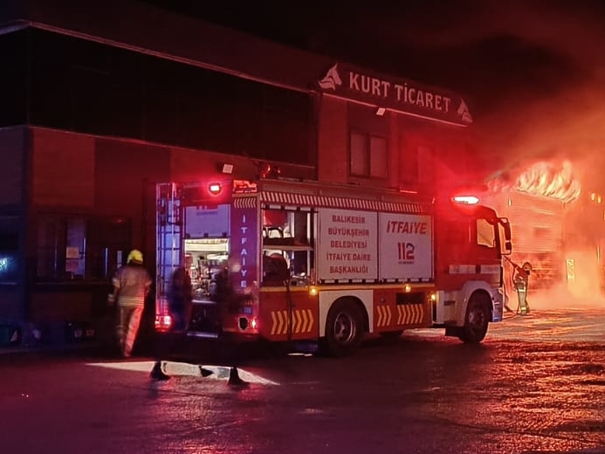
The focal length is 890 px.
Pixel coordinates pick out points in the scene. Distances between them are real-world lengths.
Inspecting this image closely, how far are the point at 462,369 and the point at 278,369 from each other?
261cm

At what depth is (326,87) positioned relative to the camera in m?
23.8

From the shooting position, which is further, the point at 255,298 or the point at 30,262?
the point at 30,262

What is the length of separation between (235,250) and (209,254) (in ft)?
3.03

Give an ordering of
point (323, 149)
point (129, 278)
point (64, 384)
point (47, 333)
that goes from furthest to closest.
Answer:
point (323, 149), point (47, 333), point (129, 278), point (64, 384)

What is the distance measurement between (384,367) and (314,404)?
11.6ft

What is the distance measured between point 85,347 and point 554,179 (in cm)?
1811

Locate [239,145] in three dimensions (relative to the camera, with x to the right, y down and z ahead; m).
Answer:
(-1.51, -1.97, 21.57)

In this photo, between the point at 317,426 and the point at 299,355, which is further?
the point at 299,355

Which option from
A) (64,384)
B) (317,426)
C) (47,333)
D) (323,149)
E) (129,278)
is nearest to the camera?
(317,426)

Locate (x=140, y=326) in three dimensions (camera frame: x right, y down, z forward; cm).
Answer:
(-295, 181, 1647)

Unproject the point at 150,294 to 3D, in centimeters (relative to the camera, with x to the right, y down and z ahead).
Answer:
(-264, 118, 1571)

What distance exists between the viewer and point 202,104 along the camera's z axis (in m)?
20.5

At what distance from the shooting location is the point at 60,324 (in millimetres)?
16663

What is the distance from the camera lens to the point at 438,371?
12.4 m

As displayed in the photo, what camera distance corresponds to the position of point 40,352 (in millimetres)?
15561

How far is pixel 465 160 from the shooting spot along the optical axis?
2896 centimetres

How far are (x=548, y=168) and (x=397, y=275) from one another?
15.2 metres

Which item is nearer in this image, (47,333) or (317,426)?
(317,426)

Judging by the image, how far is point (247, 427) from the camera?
8.29m

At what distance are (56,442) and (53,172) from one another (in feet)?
34.2

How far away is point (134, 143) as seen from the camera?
1891 cm

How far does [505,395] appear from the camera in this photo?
10.1m
